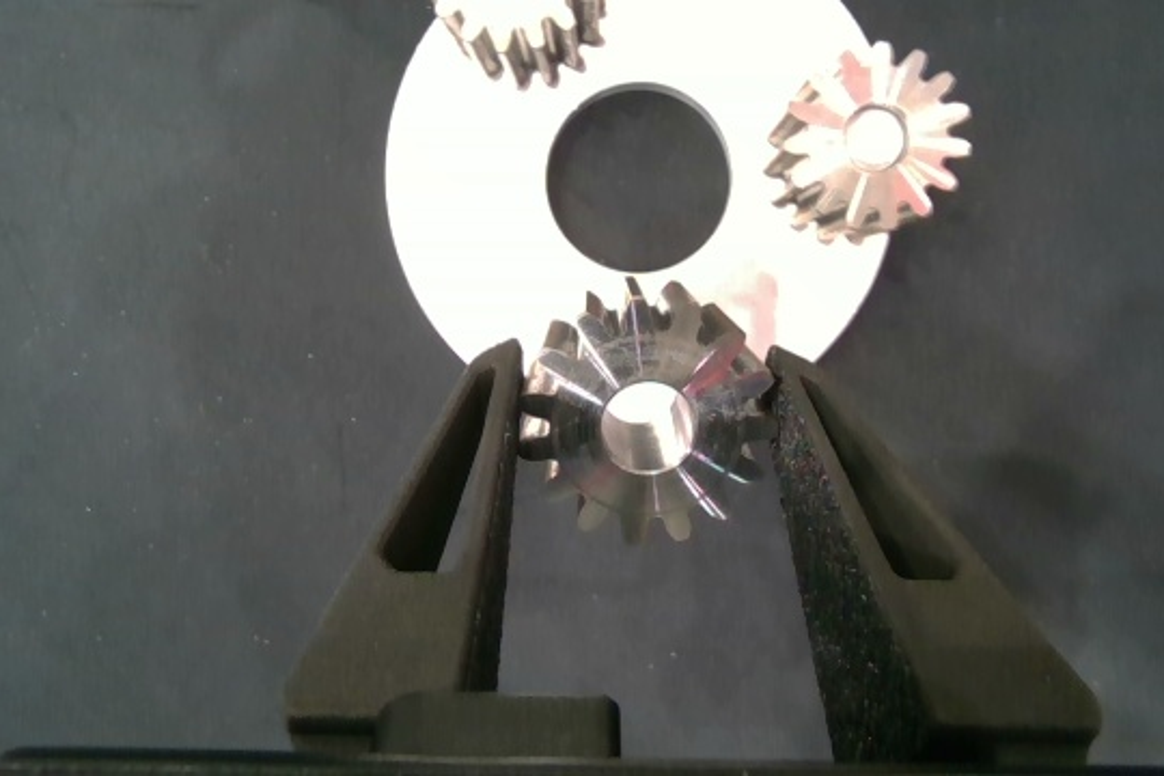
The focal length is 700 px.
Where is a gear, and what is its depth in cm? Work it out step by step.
Position in the image: (645, 423)
Endpoints: (562, 484), (744, 335)
Span in pixels = sqrt((744 - 562)**2 + (484 - 335)**2) = 235 px
Actual span ~ 3.8 cm
Depth = focal length * actual span / span in pixels = 700 * 3.8 / 235 = 11.3 cm
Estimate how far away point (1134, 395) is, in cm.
19.9
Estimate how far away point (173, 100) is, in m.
0.20
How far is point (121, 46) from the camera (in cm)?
19.4
